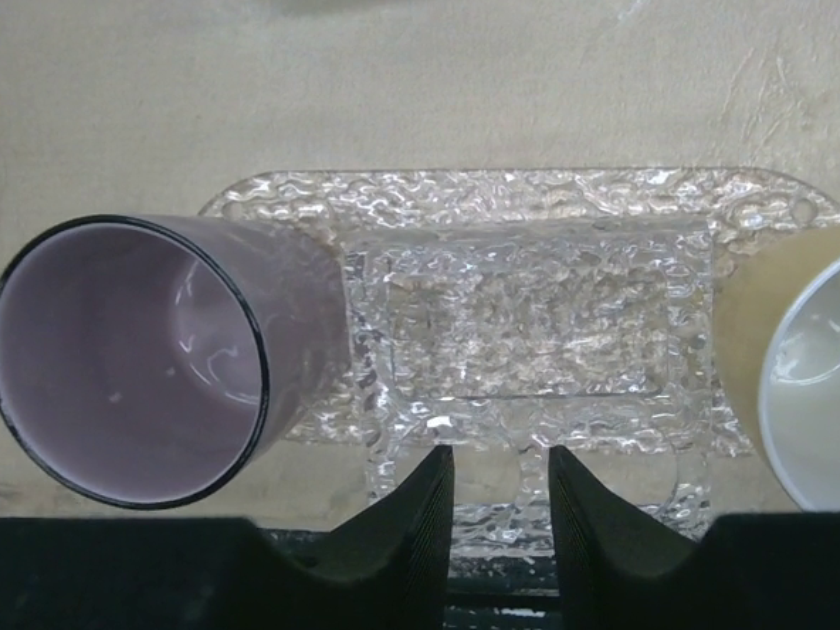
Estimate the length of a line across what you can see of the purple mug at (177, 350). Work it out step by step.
True span ≈ 8.7 cm
Endpoints: (53, 228), (271, 443)
Apparent span = √((271 - 53)² + (443 - 228)²) = 306 px
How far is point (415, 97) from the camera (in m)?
0.25
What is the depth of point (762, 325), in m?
0.15
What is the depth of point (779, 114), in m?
0.23
